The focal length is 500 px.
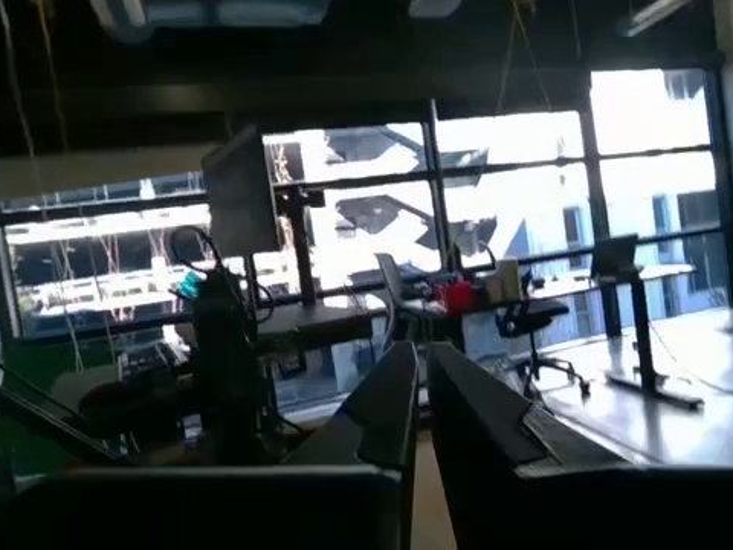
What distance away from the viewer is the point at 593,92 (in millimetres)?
4227

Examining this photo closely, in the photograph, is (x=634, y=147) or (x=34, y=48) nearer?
(x=34, y=48)

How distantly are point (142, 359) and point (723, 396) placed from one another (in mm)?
3198

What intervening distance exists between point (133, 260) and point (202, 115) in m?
1.082

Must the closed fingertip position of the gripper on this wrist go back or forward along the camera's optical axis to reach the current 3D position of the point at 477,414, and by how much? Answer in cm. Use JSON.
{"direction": "back", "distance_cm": 3.8}

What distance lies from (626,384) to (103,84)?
401.4cm

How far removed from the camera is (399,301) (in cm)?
340.2

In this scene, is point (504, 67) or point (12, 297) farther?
point (504, 67)

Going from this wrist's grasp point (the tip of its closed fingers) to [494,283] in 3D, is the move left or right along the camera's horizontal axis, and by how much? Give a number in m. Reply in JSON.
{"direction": "right", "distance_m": 0.716}

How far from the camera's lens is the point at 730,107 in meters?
4.392

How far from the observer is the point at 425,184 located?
12.627 feet

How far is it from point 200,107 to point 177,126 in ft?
0.655

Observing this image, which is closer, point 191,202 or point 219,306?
point 219,306

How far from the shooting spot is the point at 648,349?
3.347 meters

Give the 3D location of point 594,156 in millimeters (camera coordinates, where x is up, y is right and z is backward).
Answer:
(1021, 1973, -4235)

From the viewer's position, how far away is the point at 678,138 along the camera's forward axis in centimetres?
445.7

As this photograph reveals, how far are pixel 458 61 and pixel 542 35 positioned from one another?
81.8cm

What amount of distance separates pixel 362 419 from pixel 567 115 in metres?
4.644

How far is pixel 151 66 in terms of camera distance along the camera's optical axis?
10.822 feet

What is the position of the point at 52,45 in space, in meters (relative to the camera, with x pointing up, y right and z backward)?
(1.458, -1.992, -3.150)

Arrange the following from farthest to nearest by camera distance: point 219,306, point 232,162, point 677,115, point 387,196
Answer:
point 677,115 > point 387,196 > point 232,162 > point 219,306

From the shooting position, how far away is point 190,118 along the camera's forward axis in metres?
3.372

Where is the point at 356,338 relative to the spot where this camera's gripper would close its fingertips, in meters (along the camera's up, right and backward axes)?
(-0.140, -0.037, -1.138)

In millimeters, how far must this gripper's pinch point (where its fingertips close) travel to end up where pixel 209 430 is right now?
727

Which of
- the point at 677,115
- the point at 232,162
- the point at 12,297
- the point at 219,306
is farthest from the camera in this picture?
the point at 677,115

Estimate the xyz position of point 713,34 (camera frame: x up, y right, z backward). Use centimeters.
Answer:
(222.7, 321.8, -449.8)

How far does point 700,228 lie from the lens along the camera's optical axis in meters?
4.524
